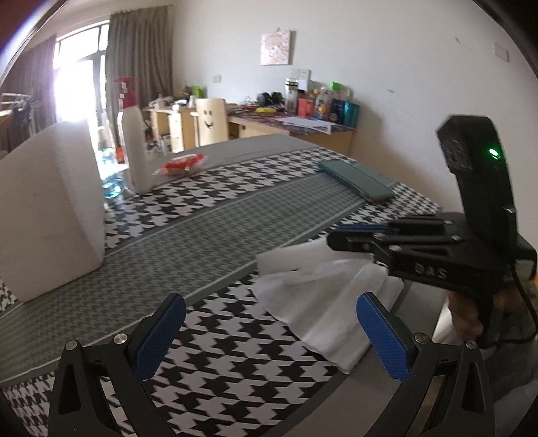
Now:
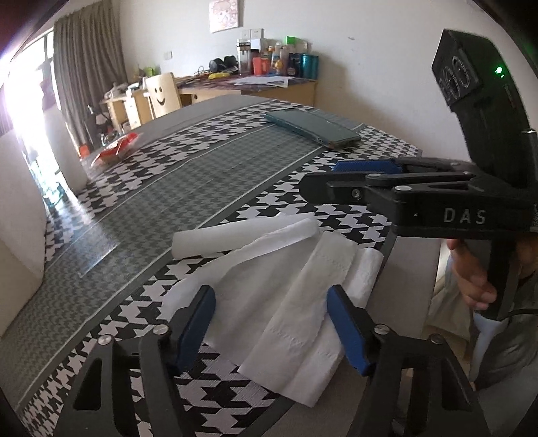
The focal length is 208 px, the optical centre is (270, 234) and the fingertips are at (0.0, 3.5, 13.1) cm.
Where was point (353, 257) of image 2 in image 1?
[382, 282]
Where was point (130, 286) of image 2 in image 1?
[215, 285]
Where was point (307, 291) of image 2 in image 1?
[351, 300]
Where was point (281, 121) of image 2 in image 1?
[332, 172]
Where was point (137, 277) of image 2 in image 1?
[222, 279]
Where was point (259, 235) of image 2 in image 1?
[320, 262]
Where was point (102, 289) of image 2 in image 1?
[184, 284]
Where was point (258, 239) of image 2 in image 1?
[318, 265]
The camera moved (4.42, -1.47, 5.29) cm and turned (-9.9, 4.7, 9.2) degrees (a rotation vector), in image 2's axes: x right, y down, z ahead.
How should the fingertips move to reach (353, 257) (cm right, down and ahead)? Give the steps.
Match in image 1: (382, 282)
Lens distortion: too large to triangulate
Depth by eye ≈ 12.2 cm
Right of the camera ≈ 5.2 cm
Down from the camera ≈ 1.5 cm
From the fingertips = (right, down, depth) − fingertips = (5.2, 1.5, 12.2) − (0.0, 3.5, 13.1) = (5.2, -2.0, -0.9) cm
Between the fingers? no
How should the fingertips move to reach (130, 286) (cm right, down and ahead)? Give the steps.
Match in image 1: (215, 285)
Lens distortion: too large to triangulate
Depth by eye ≈ 12.1 cm
Right of the camera ≈ -10.1 cm
Down from the camera ≈ 3.8 cm
From the fingertips = (right, down, depth) − fingertips = (-10.1, 3.8, 12.1) − (0.0, 3.5, 13.1) = (-10.1, 0.3, -1.0) cm
Between the fingers? no
